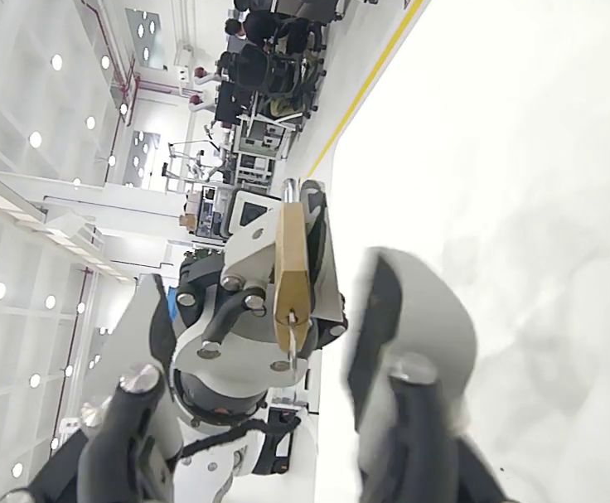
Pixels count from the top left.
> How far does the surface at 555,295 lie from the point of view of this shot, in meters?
0.243
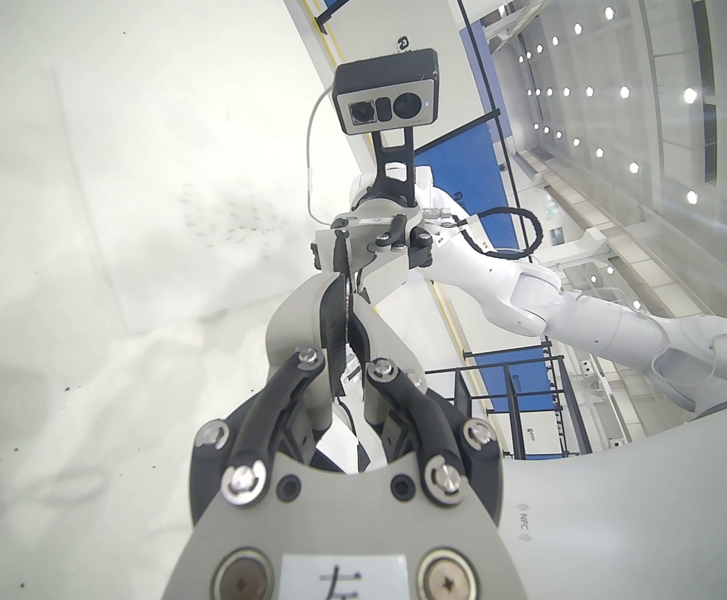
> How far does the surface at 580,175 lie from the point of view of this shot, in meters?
5.650
